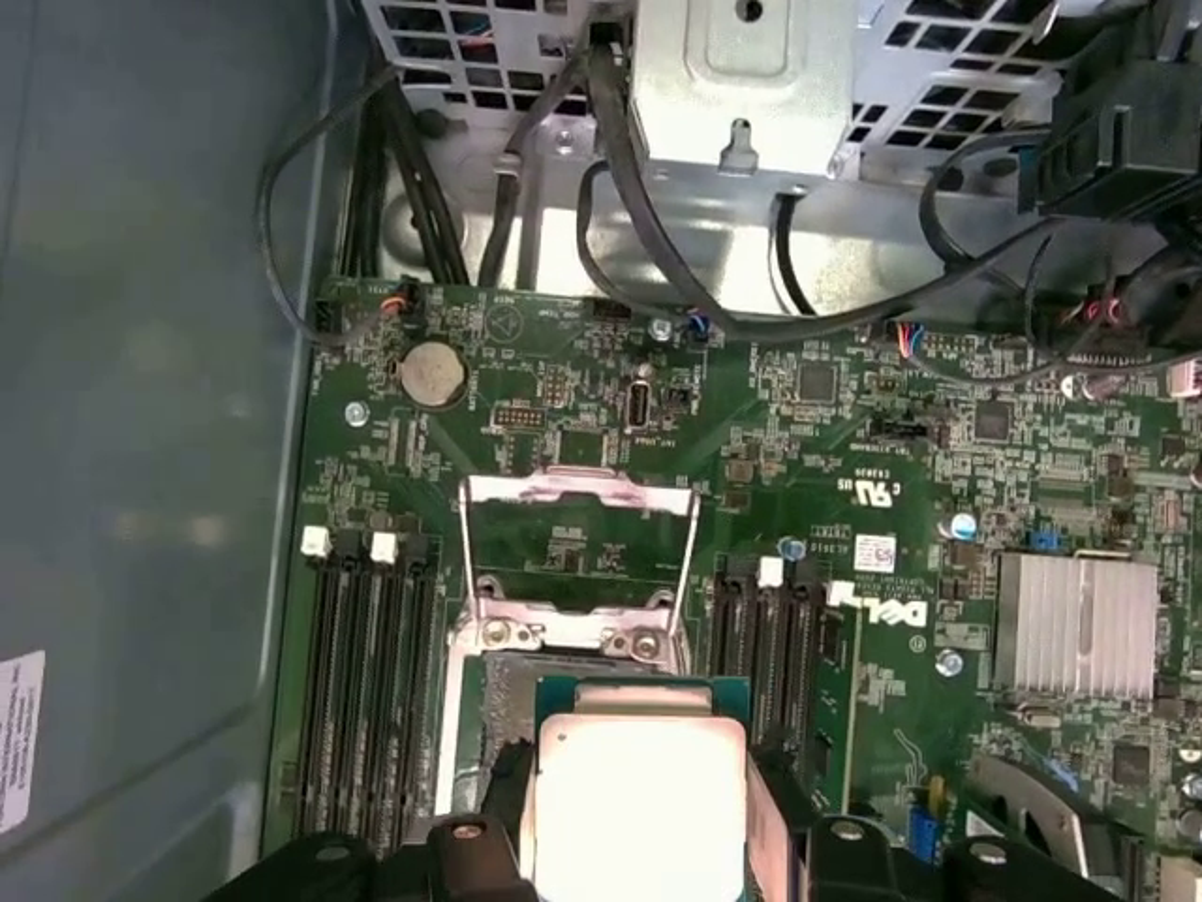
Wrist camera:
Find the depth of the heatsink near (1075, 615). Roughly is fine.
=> 23 centimetres
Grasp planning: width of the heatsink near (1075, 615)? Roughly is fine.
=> 5 centimetres
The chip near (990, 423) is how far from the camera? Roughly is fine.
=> 24 centimetres
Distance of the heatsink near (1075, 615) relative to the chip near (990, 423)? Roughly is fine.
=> 6 centimetres
